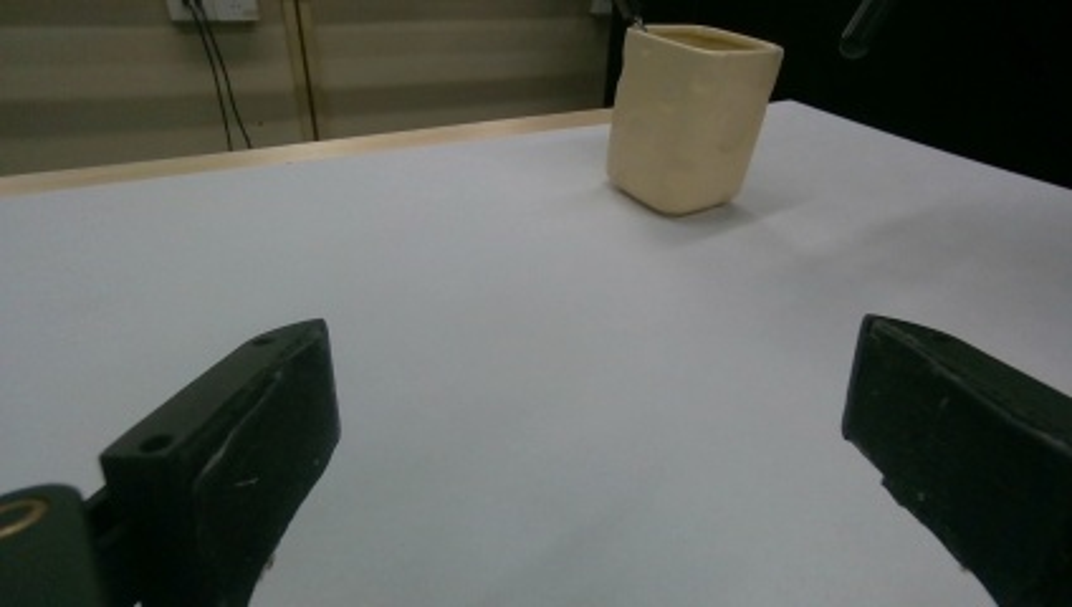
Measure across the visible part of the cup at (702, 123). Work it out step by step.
Physical span ≈ 9.6 cm
Edge pixels: (616, 104), (756, 136)
Apparent span = √((756 - 616)² + (136 - 104)²) = 144 px
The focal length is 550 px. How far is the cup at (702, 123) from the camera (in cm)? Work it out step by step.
Distance = focal length · physical span / apparent span = 550 · 9.6 / 144 = 36.7 cm
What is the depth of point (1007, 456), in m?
0.064
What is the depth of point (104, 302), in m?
0.258
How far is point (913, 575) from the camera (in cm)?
17.8
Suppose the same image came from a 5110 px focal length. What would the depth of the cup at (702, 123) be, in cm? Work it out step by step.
Distance = focal length · physical span / apparent span = 5110 · 9.6 / 144 = 340.7 cm
